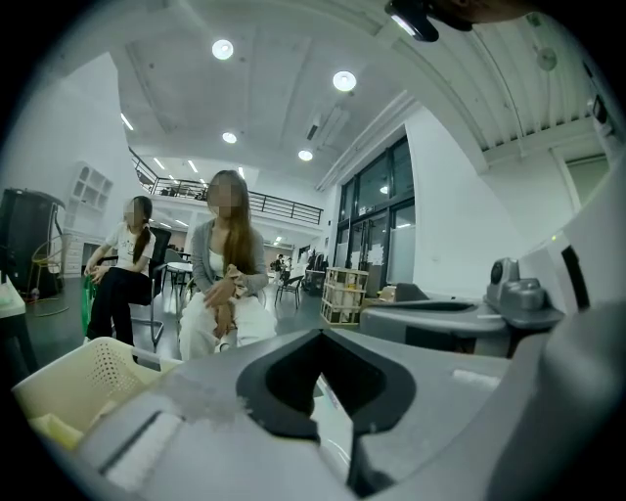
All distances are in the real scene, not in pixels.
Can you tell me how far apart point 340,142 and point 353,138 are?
43.6cm

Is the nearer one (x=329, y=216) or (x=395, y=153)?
(x=395, y=153)

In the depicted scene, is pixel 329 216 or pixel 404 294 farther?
pixel 329 216

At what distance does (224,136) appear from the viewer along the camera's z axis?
11.863 ft

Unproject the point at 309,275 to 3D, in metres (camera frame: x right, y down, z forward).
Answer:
(-0.275, 0.679, 4.727)

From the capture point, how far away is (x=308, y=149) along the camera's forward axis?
4515mm

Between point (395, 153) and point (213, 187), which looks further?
point (395, 153)

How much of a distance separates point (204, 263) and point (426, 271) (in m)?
2.587

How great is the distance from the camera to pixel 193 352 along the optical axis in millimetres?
439

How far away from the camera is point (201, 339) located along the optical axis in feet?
1.591

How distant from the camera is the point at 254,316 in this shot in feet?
2.253

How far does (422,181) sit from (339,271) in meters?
2.141

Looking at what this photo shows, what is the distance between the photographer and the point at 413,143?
226.0cm

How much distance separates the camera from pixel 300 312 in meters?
2.581

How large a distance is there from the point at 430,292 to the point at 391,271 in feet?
3.791

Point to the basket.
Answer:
(83,372)

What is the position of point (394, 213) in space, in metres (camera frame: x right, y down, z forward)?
(1.754, -0.935, 3.109)

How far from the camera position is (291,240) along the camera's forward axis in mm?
5915
